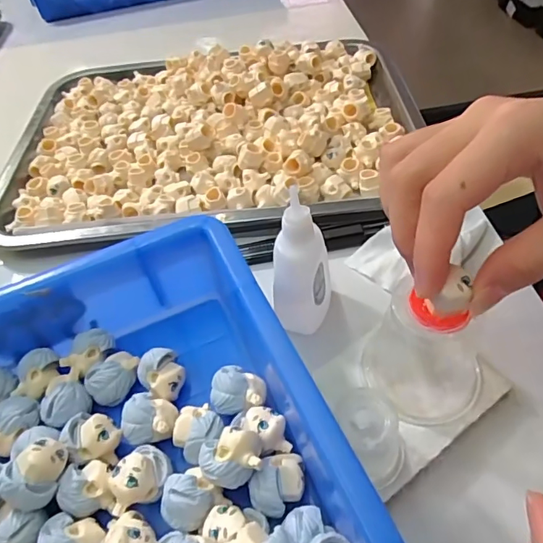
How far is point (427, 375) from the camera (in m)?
0.24
